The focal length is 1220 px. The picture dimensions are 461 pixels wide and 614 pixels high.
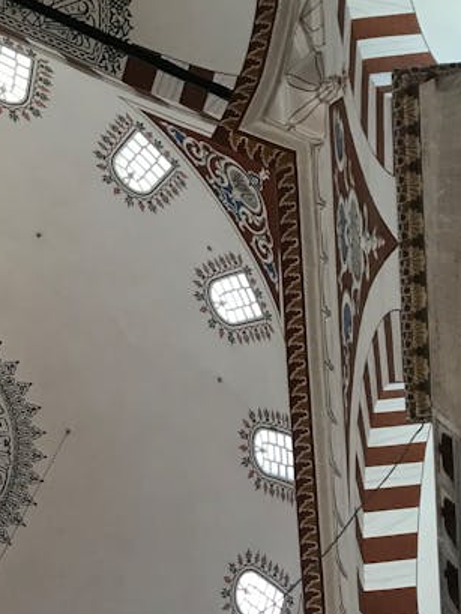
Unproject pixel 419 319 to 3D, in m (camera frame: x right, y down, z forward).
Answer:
(0.58, 0.04, 3.88)

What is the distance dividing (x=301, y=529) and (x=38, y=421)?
3.33 m

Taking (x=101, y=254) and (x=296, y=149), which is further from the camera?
(x=101, y=254)

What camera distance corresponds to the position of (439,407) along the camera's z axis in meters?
3.85

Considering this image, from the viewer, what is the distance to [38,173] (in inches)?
342

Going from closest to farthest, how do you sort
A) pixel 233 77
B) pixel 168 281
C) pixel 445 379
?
pixel 445 379, pixel 233 77, pixel 168 281

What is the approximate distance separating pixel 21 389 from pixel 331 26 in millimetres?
4687

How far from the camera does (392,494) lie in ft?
19.7

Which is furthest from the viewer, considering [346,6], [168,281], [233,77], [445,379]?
[168,281]

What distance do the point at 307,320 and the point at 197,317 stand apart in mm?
1824

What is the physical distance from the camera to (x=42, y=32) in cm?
701

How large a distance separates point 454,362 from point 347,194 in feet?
7.54

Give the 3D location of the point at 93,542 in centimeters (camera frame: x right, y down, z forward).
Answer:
(-106, 183, 934)

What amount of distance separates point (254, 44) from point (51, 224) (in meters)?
3.15

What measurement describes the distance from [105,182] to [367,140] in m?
3.35

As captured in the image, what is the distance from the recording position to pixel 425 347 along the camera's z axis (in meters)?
3.87

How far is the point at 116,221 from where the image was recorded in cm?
853

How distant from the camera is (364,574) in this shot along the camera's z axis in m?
6.11

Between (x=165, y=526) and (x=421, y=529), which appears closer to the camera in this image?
(x=421, y=529)

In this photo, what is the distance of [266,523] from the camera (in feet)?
27.0

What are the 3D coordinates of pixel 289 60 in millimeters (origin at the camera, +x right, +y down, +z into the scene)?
(271, -1161, 6097)

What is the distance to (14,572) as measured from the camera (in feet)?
31.1
